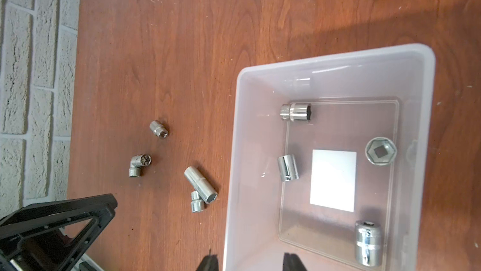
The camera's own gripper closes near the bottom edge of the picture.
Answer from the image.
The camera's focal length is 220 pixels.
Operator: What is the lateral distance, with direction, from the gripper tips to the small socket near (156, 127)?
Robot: Roughly 5.5 inches left.
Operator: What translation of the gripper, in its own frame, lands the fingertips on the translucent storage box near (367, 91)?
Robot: Head 3.3 inches right, 2.0 inches up and 3.8 inches forward.
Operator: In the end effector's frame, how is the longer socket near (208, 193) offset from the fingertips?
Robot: The hand-frame displacement from the fingertips to the longer socket near (208, 193) is 2.1 inches left, 2.7 inches down and 5.4 inches forward.
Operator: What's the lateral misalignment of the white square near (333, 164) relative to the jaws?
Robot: Maybe 2.6 inches right.
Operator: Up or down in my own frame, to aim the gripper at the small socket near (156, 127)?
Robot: In the end effector's frame, the vertical direction toward the small socket near (156, 127) is down.
